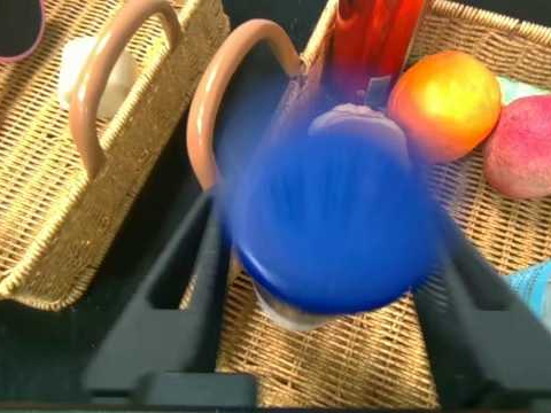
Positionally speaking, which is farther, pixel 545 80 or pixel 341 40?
pixel 545 80

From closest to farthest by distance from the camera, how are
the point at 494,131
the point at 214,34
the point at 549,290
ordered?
the point at 549,290
the point at 494,131
the point at 214,34

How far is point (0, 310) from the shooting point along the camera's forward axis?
0.891 feet

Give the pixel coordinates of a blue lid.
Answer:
(323, 218)

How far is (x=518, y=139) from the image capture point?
23.5 centimetres

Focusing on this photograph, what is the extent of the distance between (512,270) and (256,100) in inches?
9.55

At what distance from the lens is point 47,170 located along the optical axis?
1.007ft

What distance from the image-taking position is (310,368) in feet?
0.801

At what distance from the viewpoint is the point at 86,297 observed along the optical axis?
273 millimetres

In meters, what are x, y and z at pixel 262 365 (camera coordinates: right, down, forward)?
(-0.009, 0.106, 0.247)

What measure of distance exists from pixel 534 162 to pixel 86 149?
0.887ft

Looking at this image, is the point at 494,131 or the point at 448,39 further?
the point at 448,39

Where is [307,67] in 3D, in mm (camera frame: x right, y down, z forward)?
(22, -96, 256)

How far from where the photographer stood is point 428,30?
0.296 meters

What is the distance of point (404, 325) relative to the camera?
9.84 inches

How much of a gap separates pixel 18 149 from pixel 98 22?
0.145 m

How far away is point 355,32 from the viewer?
25.2 cm

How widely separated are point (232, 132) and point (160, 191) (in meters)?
0.077
